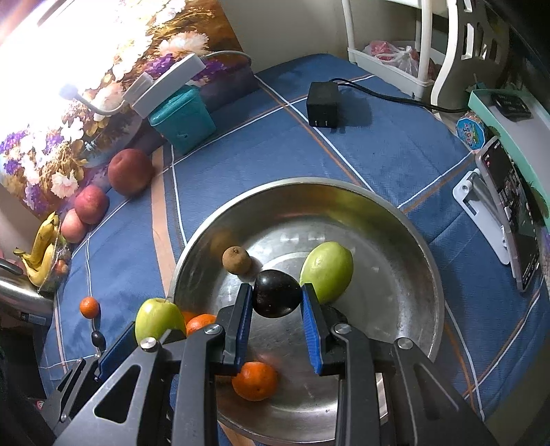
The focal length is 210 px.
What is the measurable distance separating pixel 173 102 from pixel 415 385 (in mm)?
345

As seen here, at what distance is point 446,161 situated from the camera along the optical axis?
0.606ft

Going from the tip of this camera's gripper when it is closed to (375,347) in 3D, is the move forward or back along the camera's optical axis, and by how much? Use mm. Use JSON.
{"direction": "back", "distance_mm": 59}

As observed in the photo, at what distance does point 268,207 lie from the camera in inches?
7.79

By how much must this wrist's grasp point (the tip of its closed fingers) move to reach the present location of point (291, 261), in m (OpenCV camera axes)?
(0.015, -0.012, 0.064)

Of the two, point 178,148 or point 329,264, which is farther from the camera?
point 178,148

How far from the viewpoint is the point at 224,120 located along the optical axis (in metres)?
0.301

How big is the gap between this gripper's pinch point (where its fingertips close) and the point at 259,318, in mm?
67

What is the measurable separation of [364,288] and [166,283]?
206mm

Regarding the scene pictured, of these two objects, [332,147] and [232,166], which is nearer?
[332,147]

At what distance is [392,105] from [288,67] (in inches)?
9.37

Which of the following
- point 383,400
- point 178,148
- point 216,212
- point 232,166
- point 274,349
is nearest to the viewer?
point 383,400

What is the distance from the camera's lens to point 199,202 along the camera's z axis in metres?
0.242

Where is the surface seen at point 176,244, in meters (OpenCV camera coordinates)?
(-0.114, 0.010, 0.228)

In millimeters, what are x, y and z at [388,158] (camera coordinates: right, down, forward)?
(132, -89, 205)

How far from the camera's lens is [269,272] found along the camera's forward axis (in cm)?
11.6

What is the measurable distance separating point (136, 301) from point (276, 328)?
0.182 metres

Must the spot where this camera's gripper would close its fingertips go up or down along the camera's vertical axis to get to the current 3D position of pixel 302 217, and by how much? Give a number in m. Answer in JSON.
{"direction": "up", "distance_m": 0.054}

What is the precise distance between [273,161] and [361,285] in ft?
0.555

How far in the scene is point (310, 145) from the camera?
237 millimetres

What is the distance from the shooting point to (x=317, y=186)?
0.179 m

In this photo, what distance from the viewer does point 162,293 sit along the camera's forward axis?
210mm

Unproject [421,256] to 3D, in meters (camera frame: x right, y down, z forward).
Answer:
(0.116, 0.016, 0.135)

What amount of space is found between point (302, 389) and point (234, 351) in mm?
126

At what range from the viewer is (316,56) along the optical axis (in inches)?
13.27

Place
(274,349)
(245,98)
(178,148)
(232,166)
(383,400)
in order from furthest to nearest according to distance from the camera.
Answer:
(245,98) → (178,148) → (232,166) → (274,349) → (383,400)

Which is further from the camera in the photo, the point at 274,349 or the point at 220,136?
the point at 220,136
